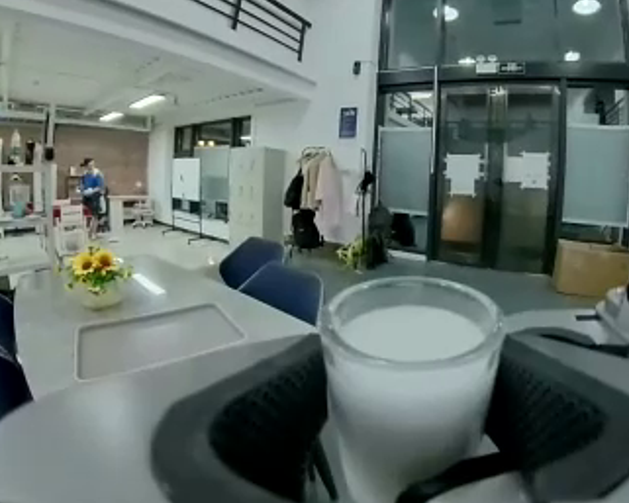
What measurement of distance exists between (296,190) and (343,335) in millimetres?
4216

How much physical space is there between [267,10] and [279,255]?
157.62 inches

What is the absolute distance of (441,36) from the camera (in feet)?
10.533

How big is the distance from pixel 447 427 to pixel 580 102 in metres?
4.309

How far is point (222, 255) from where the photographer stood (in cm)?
515.6

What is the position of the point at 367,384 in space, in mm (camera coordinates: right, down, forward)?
(12, 35, 76)

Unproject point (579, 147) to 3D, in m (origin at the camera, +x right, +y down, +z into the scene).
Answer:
(3.149, -1.190, 2.481)

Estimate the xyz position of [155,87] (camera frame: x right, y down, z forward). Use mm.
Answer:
(-2828, -2582, 4535)

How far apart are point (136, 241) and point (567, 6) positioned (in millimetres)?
8355

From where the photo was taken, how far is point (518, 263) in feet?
10.624

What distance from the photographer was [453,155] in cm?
348.2

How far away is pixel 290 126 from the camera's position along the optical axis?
15.523 feet

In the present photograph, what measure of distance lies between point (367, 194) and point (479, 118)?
1.845 m

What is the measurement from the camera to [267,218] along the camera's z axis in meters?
4.888

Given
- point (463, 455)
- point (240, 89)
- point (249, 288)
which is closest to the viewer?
point (463, 455)

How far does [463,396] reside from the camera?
70 millimetres

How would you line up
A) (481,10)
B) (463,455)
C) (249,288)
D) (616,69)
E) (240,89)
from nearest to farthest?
(463,455) → (249,288) → (616,69) → (481,10) → (240,89)

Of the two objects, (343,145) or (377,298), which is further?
(343,145)

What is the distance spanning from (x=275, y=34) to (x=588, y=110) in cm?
459.7

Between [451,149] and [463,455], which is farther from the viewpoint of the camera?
[451,149]

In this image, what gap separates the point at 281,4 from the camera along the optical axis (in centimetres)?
360.9

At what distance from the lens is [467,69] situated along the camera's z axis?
9.965ft

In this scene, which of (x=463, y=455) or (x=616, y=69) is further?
(x=616, y=69)
